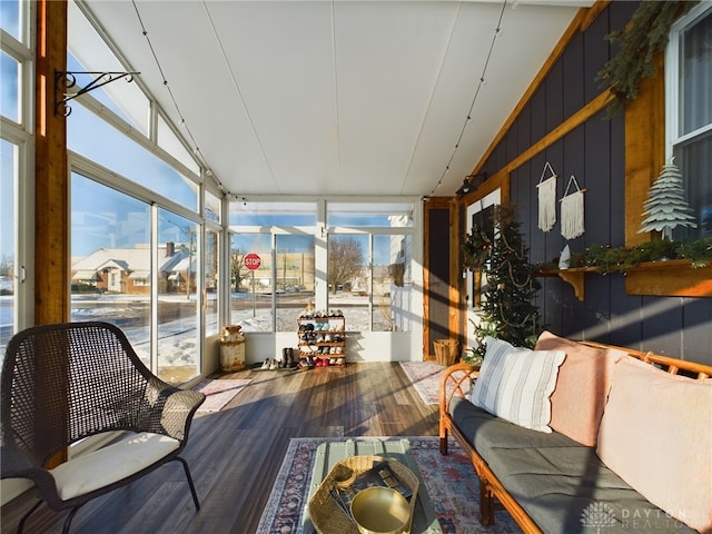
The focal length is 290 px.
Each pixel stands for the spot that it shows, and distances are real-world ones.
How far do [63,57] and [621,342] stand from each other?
4435mm

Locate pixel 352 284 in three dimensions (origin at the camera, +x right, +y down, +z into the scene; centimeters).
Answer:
(-7, 30, 509)

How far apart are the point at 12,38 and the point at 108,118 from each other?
2.24ft

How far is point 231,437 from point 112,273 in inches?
70.9

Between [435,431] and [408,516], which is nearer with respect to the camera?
[408,516]

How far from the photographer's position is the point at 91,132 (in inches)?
92.6

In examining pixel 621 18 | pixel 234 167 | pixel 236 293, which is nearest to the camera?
pixel 621 18

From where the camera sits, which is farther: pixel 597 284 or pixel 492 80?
pixel 492 80

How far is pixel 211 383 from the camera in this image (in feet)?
12.9

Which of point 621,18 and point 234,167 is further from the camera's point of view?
point 234,167

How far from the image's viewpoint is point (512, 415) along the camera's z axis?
1.83 metres

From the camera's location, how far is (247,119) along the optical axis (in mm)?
3418

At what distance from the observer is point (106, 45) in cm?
254

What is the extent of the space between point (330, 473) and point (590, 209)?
2.67 meters

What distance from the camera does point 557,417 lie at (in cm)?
174

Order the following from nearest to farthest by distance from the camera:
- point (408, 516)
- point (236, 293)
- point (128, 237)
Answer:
point (408, 516), point (128, 237), point (236, 293)

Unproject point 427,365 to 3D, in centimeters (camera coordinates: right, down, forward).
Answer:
(115, 158, 469)

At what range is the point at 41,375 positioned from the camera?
1.60 m

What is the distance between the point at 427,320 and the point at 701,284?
11.9 ft

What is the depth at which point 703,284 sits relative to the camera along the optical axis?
1537mm

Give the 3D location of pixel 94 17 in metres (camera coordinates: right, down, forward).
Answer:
(-2.14, -2.04, 2.39)

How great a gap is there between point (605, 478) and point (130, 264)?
374cm

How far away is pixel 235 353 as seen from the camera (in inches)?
176
